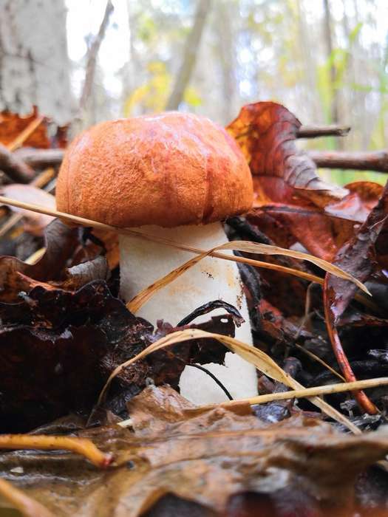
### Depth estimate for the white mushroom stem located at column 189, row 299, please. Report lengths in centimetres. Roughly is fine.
26 cm

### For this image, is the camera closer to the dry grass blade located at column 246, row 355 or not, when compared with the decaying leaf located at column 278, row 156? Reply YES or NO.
YES

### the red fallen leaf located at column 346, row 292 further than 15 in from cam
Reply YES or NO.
NO

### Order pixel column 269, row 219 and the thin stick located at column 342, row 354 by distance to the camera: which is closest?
the thin stick located at column 342, row 354

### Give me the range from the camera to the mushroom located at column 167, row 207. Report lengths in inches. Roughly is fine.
9 in

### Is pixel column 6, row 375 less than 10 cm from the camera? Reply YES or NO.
NO

